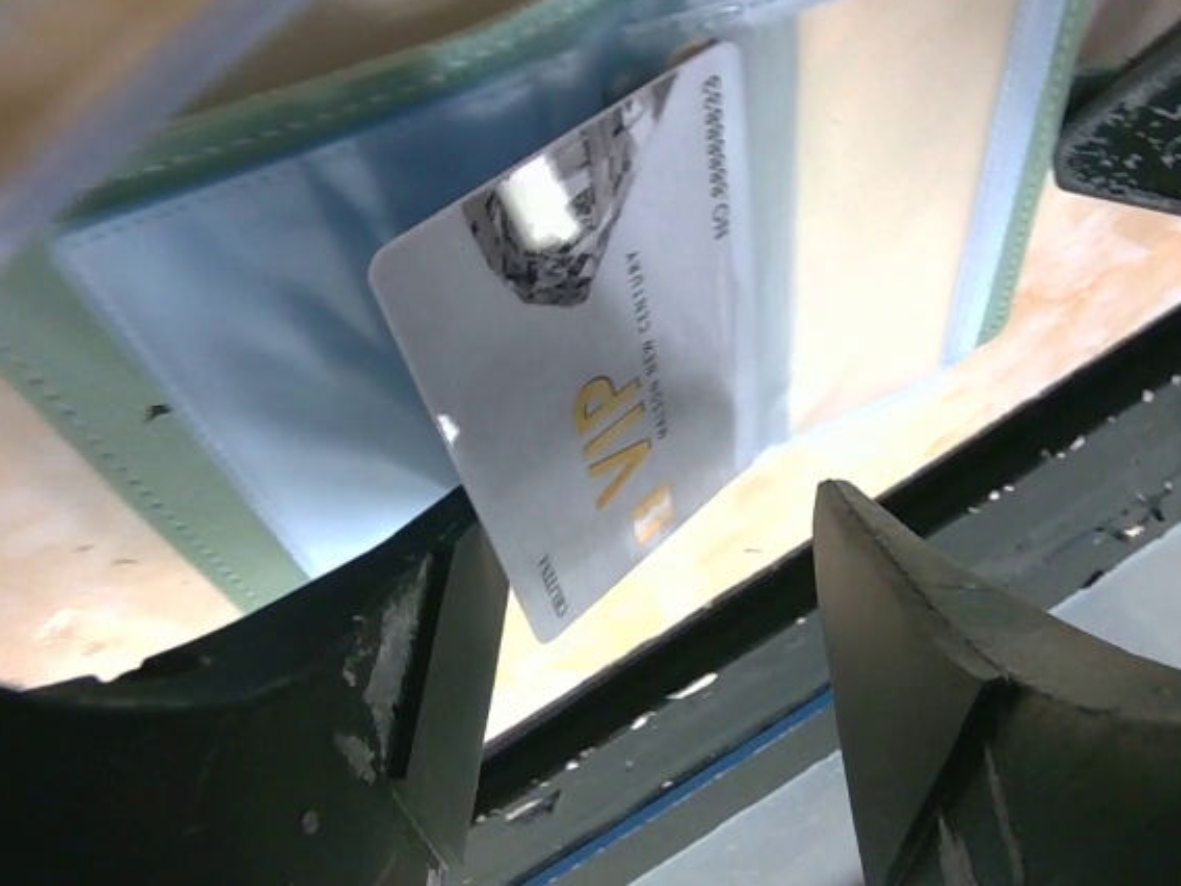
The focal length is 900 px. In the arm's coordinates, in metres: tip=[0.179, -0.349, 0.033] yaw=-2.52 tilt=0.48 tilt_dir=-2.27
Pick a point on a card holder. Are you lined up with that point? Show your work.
Card holder: at (897, 28)
Spot straight below the gripper: (639, 475)
Offset right in the picture ≈ 0.044 m
Offset up in the picture ≈ 0.067 m
Picture right, in the arm's axes = (cos(yaw), sin(yaw)) = (cos(-2.52), sin(-2.52)) = (-0.813, -0.582)
Picture up, in the arm's axes = (-sin(yaw), cos(yaw)) = (0.582, -0.813)
Move = offset right × picture right + offset up × picture up = 0.044 × (-0.813, -0.582) + 0.067 × (0.582, -0.813) = (0.003, -0.080) m
Target = tip + move = (0.179, -0.349) + (0.003, -0.080) = (0.182, -0.429) m
Length of the move = √(0.003² + (-0.080)²) = 0.080 m
Lined up (within 0.02 m)? 0.080 ≥ 0.02, so no
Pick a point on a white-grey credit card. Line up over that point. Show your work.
White-grey credit card: at (560, 292)
Spot straight below the gripper: (639, 475)
Offset right in the picture ≈ -0.011 m
Offset up in the picture ≈ 0.043 m
Picture right, in the arm's axes = (cos(yaw), sin(yaw)) = (cos(-2.52), sin(-2.52)) = (-0.813, -0.582)
Picture up, in the arm's axes = (-sin(yaw), cos(yaw)) = (0.582, -0.813)
Move = offset right × picture right + offset up × picture up = -0.011 × (-0.813, -0.582) + 0.043 × (0.582, -0.813) = (0.034, -0.029) m
Target = tip + move = (0.179, -0.349) + (0.034, -0.029) = (0.213, -0.378) m
Length of the move = √(0.034² + (-0.029)²) = 0.045 m
Lined up before moving (within 0.02 m)? 0.045 ≥ 0.02, so no
